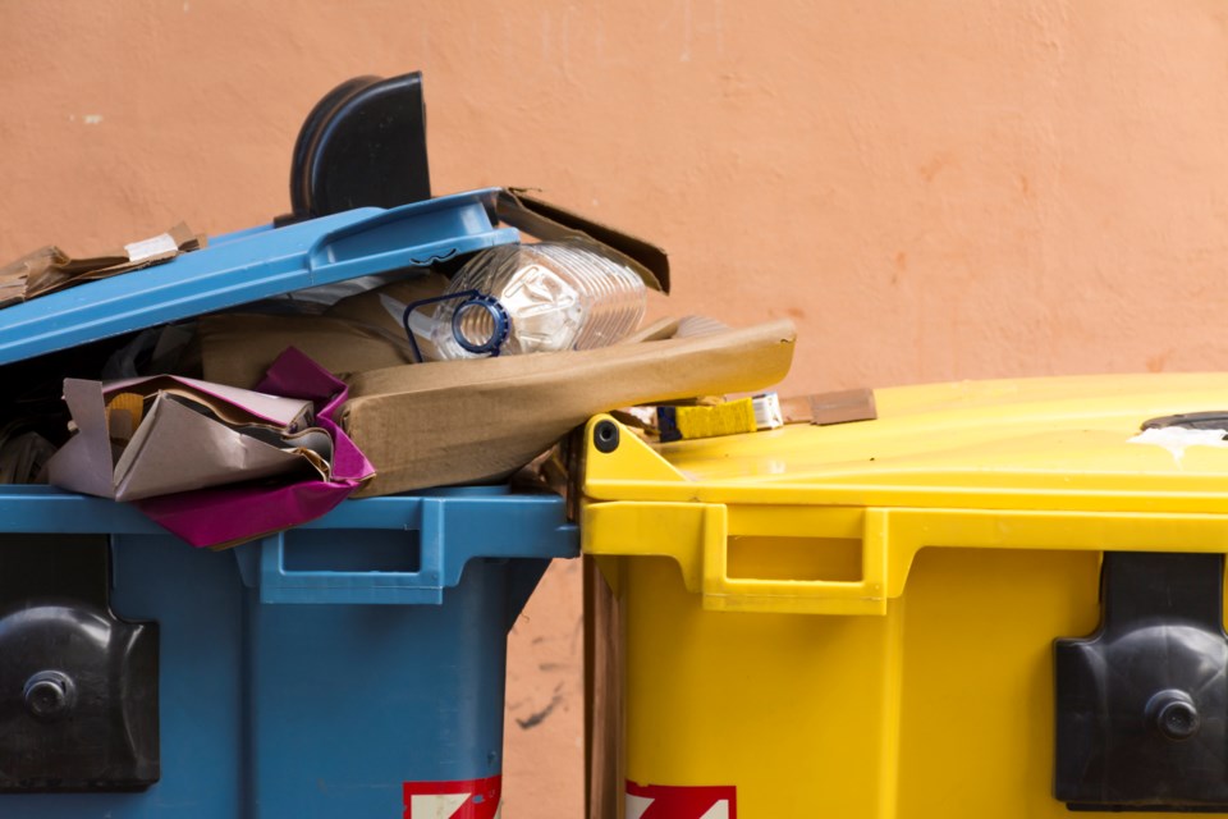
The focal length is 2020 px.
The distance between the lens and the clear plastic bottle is 7.7 ft.
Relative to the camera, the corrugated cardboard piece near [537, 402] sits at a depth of 7.2 ft.
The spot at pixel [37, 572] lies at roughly 7.2 ft from the camera.
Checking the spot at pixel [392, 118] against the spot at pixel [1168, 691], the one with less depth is the spot at pixel [1168, 691].
